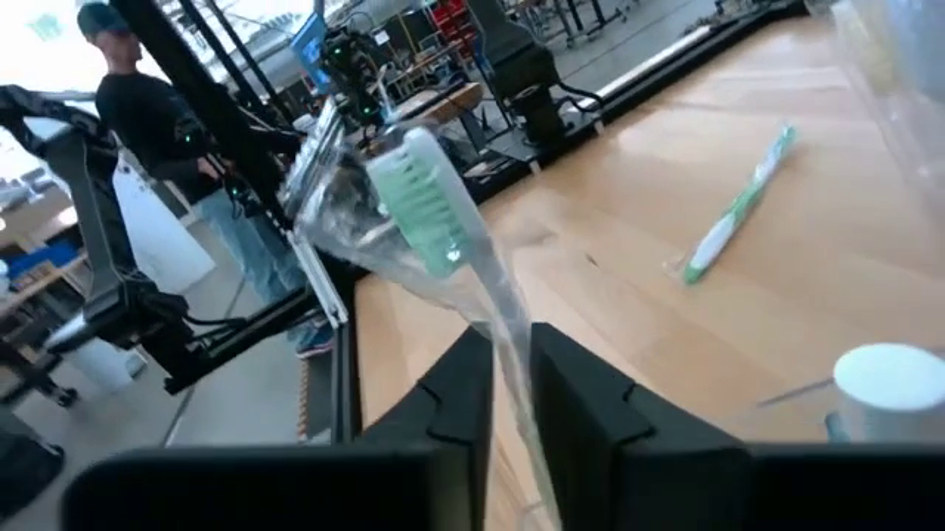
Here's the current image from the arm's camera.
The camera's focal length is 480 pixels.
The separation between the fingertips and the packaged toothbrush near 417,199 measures 40 millimeters.
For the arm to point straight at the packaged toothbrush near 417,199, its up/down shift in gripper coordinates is 30 millimeters up.
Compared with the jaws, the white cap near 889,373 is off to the right.
